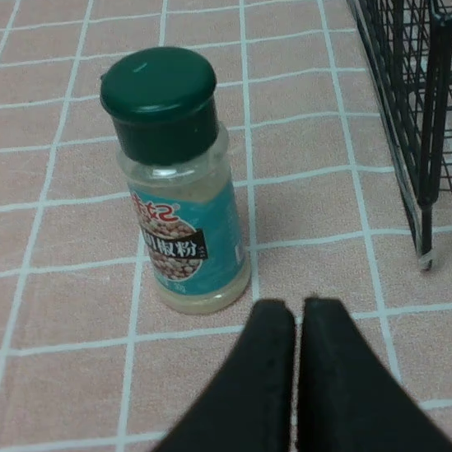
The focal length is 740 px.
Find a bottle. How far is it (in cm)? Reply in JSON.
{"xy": [180, 184], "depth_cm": 23.7}
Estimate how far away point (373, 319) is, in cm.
27.7
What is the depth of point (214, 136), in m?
0.236
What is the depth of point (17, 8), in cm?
46.7
